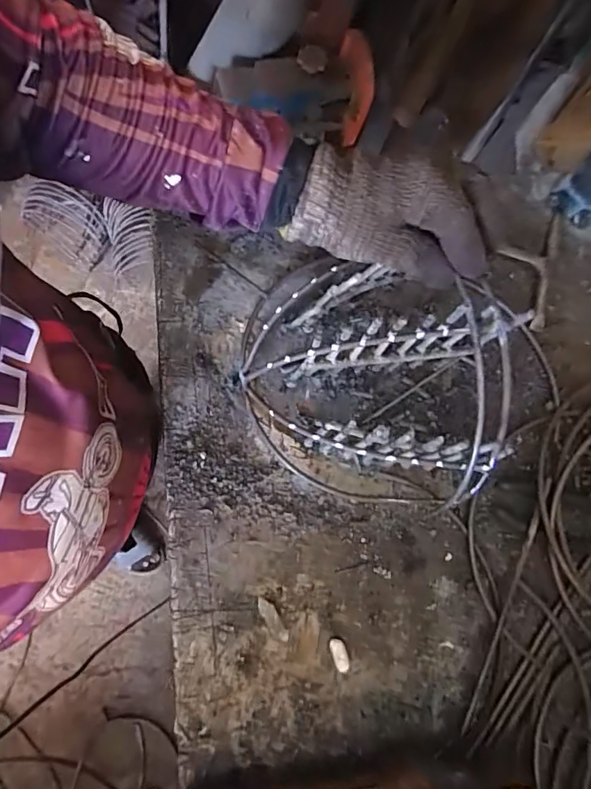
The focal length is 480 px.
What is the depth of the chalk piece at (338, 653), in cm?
38.8
